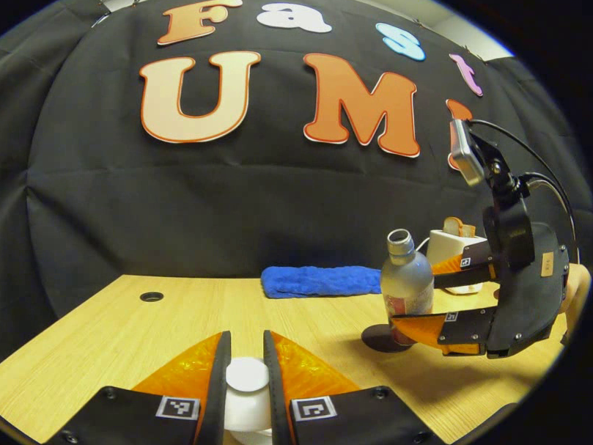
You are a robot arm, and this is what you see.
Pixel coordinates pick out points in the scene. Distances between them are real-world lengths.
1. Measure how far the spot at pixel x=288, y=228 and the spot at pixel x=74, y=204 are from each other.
Approx. 57.4 centimeters.
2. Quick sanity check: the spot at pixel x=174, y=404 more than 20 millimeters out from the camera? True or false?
True.
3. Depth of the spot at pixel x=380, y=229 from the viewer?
Approx. 61.5 centimeters.
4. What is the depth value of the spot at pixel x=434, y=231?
Approx. 59.1 centimeters.
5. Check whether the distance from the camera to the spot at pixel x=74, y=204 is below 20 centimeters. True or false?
False.
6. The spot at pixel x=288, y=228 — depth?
Approx. 59.0 centimeters.
